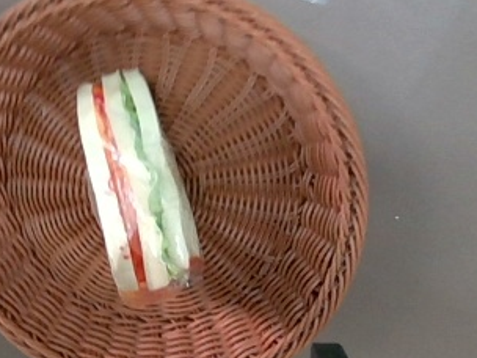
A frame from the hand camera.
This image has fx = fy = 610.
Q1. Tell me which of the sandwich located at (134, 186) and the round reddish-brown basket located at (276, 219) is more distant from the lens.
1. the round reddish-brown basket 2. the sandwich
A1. 1

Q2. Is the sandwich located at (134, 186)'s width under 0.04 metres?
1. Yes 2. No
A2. 2

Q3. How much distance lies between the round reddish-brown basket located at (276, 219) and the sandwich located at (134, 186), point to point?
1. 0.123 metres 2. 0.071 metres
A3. 1

